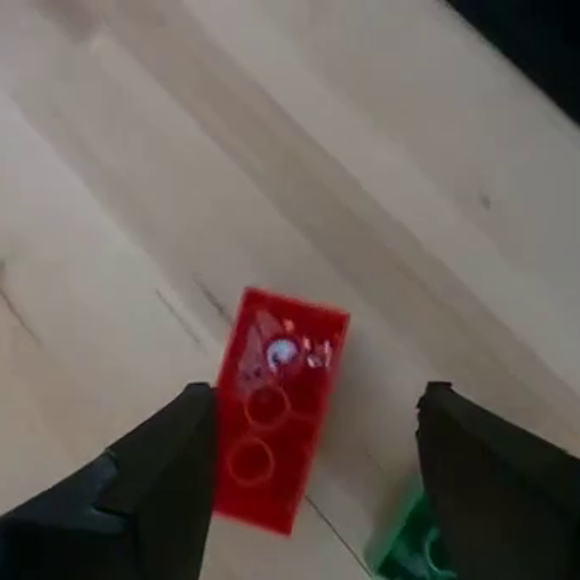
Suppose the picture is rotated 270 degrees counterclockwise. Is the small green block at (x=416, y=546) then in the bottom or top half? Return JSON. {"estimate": "bottom"}
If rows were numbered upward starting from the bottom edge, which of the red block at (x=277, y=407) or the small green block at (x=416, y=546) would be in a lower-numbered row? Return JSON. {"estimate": "the small green block"}
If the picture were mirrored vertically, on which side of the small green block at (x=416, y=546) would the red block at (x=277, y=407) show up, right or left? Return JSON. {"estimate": "left"}
